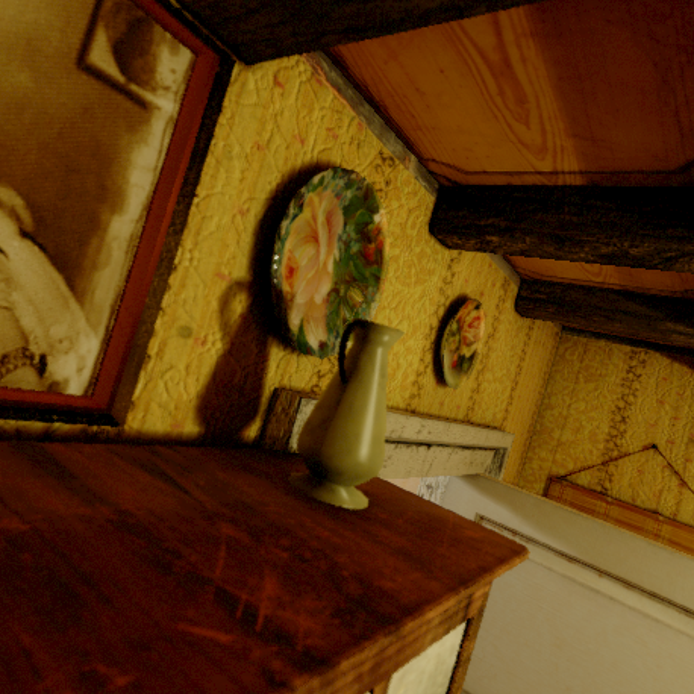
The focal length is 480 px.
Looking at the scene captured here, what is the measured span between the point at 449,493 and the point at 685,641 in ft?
2.67

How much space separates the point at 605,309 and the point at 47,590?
1.93m

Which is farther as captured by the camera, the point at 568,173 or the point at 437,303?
the point at 437,303

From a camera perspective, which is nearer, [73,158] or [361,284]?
[73,158]

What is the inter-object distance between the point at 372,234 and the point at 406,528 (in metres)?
0.62

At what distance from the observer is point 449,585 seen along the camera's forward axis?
0.54 m

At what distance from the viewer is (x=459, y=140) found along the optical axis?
1056 mm

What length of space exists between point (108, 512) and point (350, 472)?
343mm

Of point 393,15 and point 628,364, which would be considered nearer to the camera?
point 393,15

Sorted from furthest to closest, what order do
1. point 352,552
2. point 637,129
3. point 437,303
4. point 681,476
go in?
1. point 681,476
2. point 437,303
3. point 637,129
4. point 352,552

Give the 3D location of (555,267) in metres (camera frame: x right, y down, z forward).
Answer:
(0.72, -0.28, 1.76)

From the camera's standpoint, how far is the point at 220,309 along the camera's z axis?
0.81 m

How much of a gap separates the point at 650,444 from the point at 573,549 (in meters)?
0.97

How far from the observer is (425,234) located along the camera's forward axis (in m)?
1.31

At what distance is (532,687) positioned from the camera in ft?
5.80

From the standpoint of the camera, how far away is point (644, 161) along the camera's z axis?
96 cm

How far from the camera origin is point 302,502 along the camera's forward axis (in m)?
0.66

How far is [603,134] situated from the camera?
2.98 feet

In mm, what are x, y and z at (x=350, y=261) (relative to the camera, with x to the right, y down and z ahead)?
(4, -186, 1048)

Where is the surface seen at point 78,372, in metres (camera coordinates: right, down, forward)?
(-0.36, 0.03, 0.62)

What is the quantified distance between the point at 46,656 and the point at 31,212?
1.56 feet

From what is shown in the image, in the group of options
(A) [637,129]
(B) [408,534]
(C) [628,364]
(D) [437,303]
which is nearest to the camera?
(B) [408,534]

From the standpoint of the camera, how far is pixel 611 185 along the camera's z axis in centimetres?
109
